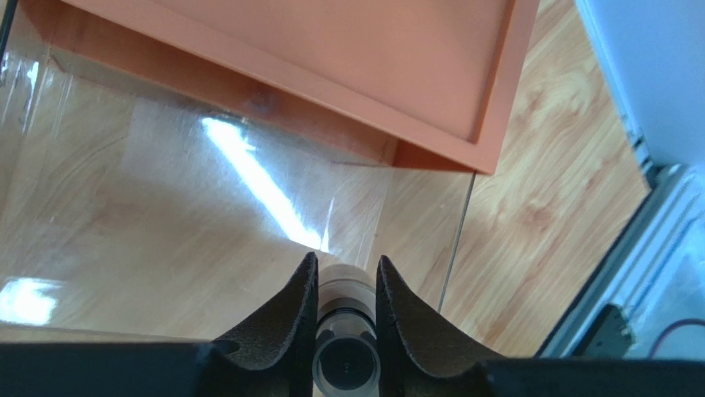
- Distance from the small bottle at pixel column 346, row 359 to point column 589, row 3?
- 49.0 centimeters
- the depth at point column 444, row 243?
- 35.7 centimeters
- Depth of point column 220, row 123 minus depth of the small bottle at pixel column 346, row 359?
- 15.7 centimeters
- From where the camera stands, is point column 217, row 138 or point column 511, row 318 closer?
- point column 217, row 138
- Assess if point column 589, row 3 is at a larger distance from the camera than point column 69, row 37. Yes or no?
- yes
